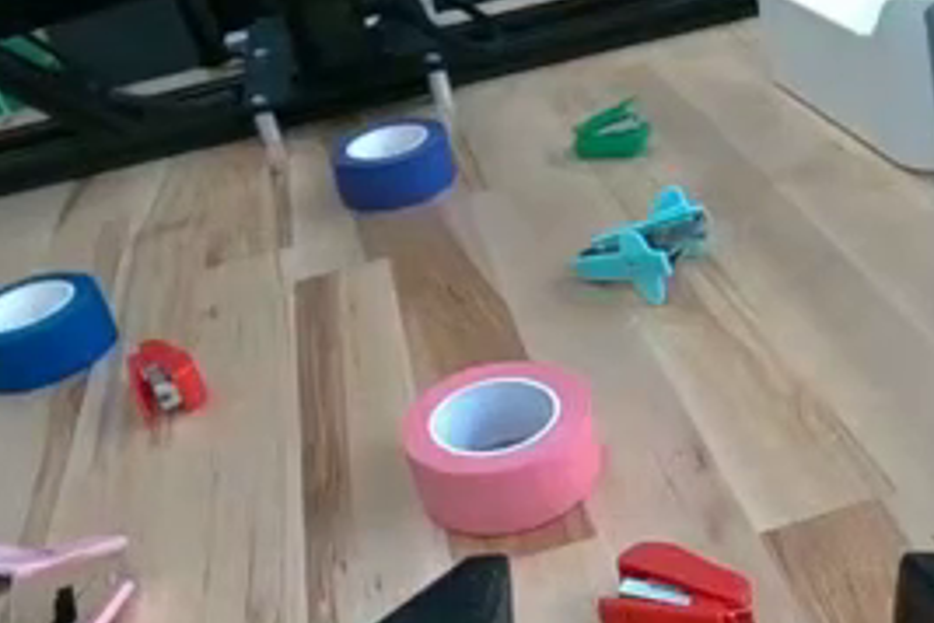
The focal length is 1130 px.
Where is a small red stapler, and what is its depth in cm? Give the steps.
Pixel: (680, 610)
Edge pixels: (622, 591), (750, 607)
Size in pixels = sqrt((750 - 622)^2 + (607 - 591)^2) = 129 px
Real size: about 3.4 cm
Depth = focal length * real size / size in pixels = 1130 * 3.4 / 129 = 29.8 cm
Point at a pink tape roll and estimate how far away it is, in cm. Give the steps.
Pixel: (501, 435)
Edge pixels: (414, 470), (594, 425)
Size in pixels = sqrt((594 - 414)^2 + (470 - 425)^2) = 186 px
Real size: about 5.7 cm
Depth = focal length * real size / size in pixels = 1130 * 5.7 / 186 = 34.6 cm
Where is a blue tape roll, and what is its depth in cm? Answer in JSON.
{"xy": [36, 330], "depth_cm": 46.6}
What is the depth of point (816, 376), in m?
0.392
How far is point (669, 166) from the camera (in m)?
0.561
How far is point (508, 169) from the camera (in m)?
0.589
